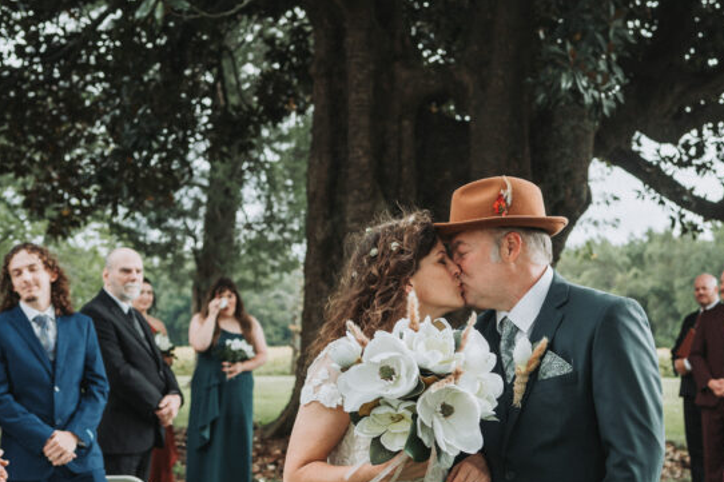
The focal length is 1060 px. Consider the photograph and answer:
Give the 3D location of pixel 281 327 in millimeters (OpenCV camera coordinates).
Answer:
(-4911, 5364, 65707)

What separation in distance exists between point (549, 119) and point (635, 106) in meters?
1.33

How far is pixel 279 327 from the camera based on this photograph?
65.8m

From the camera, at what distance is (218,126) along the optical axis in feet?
49.8

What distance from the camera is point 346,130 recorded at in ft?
40.4

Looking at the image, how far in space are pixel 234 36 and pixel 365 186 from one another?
1299 cm

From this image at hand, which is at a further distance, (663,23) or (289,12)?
(289,12)

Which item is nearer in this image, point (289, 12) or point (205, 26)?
point (205, 26)

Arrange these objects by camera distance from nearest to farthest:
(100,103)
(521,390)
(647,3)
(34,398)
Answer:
(521,390), (34,398), (647,3), (100,103)

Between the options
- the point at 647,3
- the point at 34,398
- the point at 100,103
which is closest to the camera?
the point at 34,398

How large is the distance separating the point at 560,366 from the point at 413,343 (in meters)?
0.47

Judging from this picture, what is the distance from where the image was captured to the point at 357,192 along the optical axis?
1174 centimetres

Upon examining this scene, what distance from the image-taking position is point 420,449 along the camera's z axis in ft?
8.90

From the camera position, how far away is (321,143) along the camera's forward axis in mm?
12473

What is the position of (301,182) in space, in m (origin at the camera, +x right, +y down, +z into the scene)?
(-1.52, -1.48, 27.48)

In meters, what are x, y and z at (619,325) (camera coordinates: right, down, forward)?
(0.71, 0.23, 2.88)

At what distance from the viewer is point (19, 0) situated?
42.3ft

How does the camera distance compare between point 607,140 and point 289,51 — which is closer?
point 607,140

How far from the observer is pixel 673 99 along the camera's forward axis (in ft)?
39.5

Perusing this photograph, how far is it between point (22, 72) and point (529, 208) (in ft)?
36.6

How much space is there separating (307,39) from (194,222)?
13.2 m

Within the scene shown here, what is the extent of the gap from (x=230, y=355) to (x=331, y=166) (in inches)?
134

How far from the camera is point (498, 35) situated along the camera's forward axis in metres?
11.0
